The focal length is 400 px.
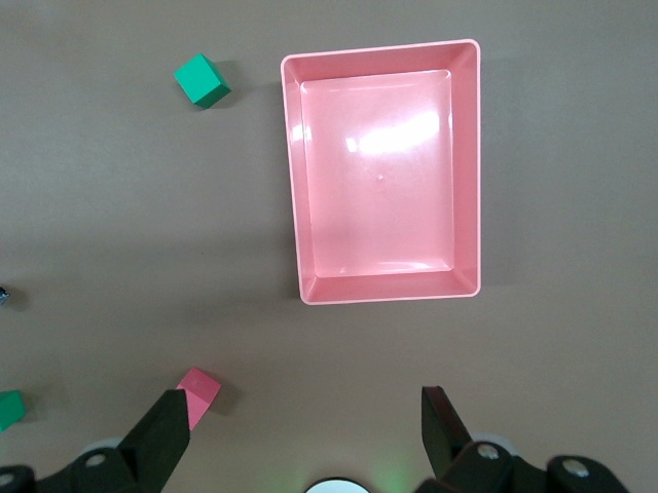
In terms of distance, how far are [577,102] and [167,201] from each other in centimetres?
62.9

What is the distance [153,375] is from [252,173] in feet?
1.312

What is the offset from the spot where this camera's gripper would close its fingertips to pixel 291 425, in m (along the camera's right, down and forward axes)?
(-0.060, 0.255, 0.537)

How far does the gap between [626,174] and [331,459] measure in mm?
666

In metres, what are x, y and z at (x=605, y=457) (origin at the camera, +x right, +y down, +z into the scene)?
(0.469, 0.359, 0.676)

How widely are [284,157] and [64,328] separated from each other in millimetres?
490

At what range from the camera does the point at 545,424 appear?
2.196ft

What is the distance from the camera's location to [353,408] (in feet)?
2.249

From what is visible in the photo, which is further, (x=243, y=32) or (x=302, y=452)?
(x=302, y=452)

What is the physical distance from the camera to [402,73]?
565mm

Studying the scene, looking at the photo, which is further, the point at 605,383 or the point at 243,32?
the point at 605,383

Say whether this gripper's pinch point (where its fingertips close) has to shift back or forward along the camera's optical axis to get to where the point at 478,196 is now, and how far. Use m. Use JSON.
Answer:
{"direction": "forward", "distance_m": 0.342}

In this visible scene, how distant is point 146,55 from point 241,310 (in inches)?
16.36

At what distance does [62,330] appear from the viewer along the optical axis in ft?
2.262

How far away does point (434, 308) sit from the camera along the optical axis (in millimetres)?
638

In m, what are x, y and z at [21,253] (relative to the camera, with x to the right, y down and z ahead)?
(-0.523, 0.009, 0.664)

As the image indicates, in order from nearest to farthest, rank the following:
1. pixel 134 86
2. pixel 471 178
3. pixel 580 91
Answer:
pixel 471 178, pixel 580 91, pixel 134 86

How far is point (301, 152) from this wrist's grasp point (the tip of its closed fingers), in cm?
46.1

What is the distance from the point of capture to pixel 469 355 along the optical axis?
2.138 feet

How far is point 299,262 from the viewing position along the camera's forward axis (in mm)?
540

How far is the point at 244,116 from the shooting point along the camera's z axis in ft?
1.949

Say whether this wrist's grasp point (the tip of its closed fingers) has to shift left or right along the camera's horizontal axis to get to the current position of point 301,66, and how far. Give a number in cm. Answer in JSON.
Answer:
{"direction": "left", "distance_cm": 2.8}

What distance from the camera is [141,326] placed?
2.225 feet

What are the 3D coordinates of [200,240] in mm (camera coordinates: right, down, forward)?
(-210, -12, 639)

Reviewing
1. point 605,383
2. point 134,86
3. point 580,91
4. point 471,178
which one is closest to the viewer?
point 471,178

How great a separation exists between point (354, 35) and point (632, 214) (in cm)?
48.8
